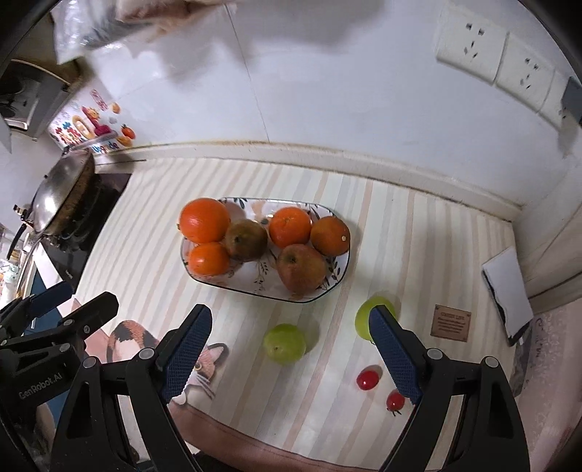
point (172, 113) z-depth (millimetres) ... 377
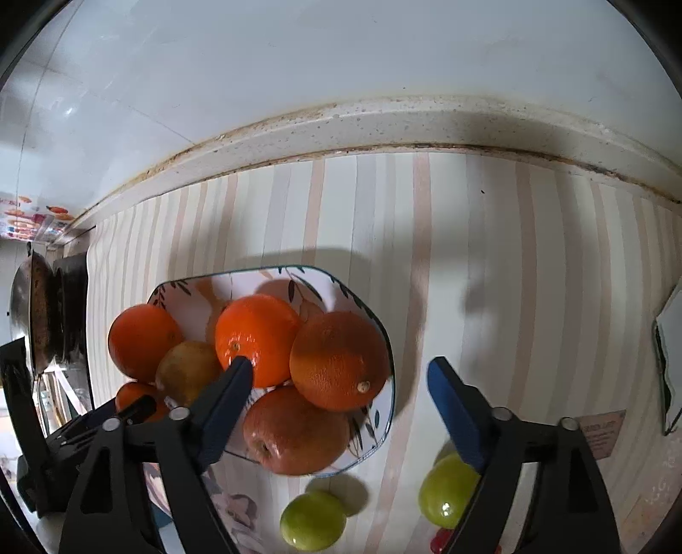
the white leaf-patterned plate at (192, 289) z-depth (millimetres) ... 215
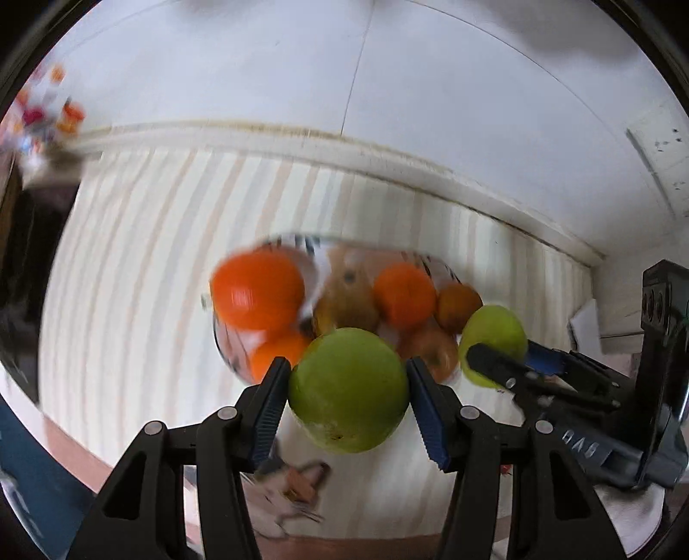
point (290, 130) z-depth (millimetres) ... 273
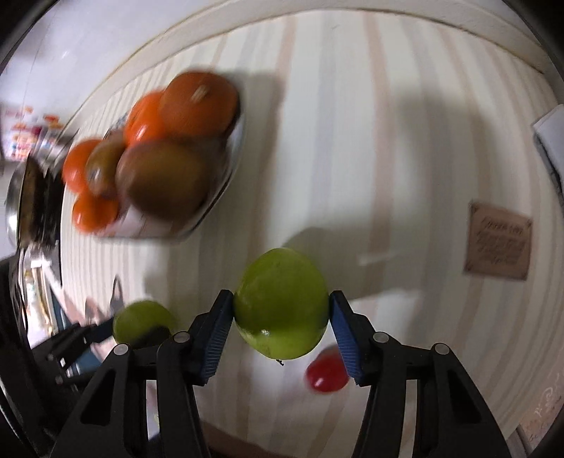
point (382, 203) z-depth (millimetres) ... 125
